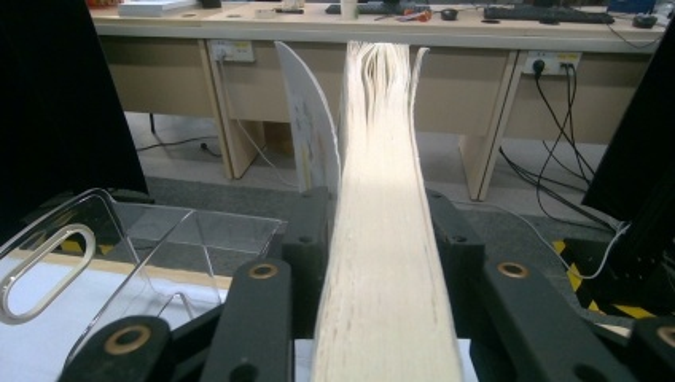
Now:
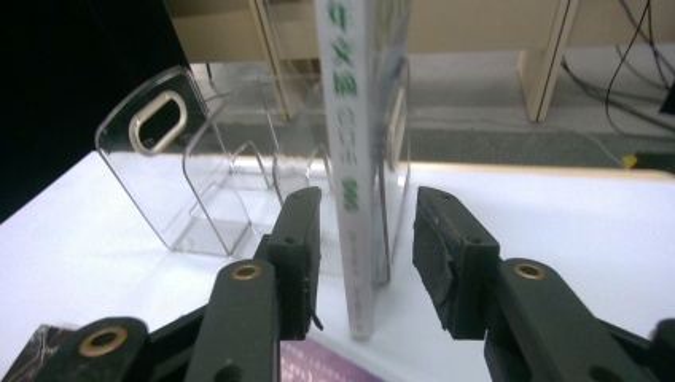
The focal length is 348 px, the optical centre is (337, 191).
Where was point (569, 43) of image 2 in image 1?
[505, 134]
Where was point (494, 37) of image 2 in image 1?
[440, 121]
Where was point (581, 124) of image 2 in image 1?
[516, 206]
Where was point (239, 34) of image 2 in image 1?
[188, 90]
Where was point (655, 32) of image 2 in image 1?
[575, 135]
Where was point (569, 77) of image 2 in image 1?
[503, 159]
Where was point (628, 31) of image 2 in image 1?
[554, 130]
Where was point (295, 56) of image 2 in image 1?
[246, 117]
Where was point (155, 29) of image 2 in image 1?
[91, 79]
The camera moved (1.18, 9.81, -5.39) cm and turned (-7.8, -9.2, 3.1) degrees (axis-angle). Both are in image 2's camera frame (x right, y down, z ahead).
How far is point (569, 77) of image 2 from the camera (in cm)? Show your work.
Same point in image 1: (503, 159)
Lens distortion: small
With the camera's turn undone = (503, 159) rotated by (7.8, 9.2, -3.1) degrees = (580, 93)
Parallax in y = 93 - 77 = 16 px
Pixels from centre = 93 - 191 = -98 px
Depth = (focal length × move down - pixels from centre × move ahead) / parallax = (348 × 9.81 - (-98) × (-5.39)) / 16 = (3413.88 - 528.22) / 16 = 2885.66 / 16 = 180.4 cm
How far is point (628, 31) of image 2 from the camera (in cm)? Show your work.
Same point in image 1: (554, 130)
Lens distortion: small
With the camera's turn undone = (554, 130) rotated by (7.8, 9.2, -3.1) degrees = (646, 53)
Parallax in y = 53 - 31 = 22 px
Pixels from centre = 53 - 191 = -138 px
Depth = (focal length × move down - pixels from centre × move ahead) / parallax = (348 × 9.81 - (-138) × (-5.39)) / 22 = (3413.88 - 743.82) / 22 = 2670.06 / 22 = 121.4 cm
